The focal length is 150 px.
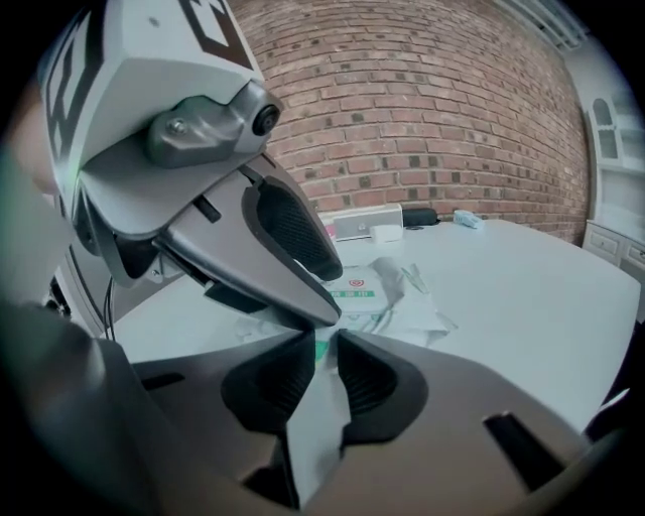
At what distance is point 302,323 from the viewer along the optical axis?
0.09 meters

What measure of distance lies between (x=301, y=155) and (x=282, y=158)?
73 mm

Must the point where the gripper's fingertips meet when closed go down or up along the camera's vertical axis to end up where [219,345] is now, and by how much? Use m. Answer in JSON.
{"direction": "down", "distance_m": 0.047}

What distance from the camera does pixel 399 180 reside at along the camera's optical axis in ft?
1.59

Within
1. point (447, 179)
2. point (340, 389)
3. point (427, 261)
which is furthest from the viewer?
point (447, 179)

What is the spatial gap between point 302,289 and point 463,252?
32.7cm

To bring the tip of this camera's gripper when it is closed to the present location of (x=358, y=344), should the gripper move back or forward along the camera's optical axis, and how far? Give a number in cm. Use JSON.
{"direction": "back", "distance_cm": 4.6}

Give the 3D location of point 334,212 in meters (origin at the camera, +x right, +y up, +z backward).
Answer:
(0.026, 0.161, -0.547)

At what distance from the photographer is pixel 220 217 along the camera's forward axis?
0.200ft

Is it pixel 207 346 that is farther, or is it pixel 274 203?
pixel 207 346

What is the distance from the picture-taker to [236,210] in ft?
0.23

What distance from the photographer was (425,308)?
10.4cm

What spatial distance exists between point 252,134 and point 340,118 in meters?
0.55

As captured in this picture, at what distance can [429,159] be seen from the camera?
440 millimetres

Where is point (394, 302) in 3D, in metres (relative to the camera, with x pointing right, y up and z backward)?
(0.052, -0.036, -0.110)

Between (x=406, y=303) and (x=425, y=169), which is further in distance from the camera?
(x=425, y=169)

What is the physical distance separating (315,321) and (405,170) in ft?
1.93

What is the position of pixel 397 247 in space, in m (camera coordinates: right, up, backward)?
(0.160, 0.020, -0.327)

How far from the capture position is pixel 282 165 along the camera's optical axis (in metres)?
0.50

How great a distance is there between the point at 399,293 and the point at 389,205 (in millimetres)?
475

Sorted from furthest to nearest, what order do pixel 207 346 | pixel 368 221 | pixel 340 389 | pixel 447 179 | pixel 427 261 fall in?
pixel 447 179 > pixel 368 221 > pixel 427 261 > pixel 207 346 > pixel 340 389

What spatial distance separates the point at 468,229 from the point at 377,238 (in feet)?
1.05

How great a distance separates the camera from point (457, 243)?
290 millimetres

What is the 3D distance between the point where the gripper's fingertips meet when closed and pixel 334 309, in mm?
18

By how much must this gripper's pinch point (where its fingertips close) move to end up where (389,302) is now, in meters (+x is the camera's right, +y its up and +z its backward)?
(0.056, 0.016, -0.006)

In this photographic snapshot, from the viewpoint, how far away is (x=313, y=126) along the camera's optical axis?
1.445 feet

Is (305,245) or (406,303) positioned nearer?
(406,303)
